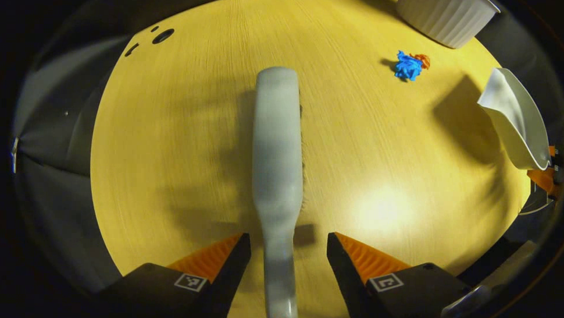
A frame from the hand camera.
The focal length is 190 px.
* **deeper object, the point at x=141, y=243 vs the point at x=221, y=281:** the point at x=141, y=243
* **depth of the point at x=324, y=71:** 186 millimetres
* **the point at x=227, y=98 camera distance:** 185 millimetres
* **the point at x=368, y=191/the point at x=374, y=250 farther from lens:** the point at x=368, y=191
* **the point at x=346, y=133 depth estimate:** 174 millimetres
